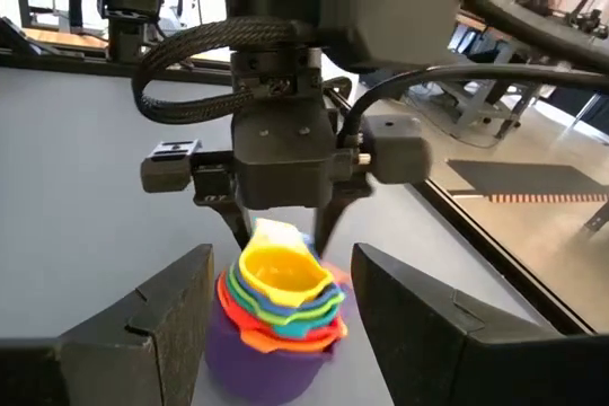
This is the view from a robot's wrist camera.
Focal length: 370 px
- Robot, how far forward along the gripper's pointing direction is the bowl at pixel (x=280, y=270) from your fingertips?
[A] 40.6 cm [B] 19.8 cm [C] 9.7 cm
- C
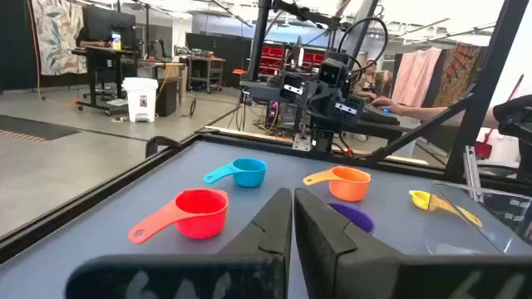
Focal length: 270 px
- Robot, how far forward along the gripper's pointing direction is the teal handle at pixel (x=226, y=170) from your fingertips?
[A] 64.8 cm [B] 37.9 cm
- B
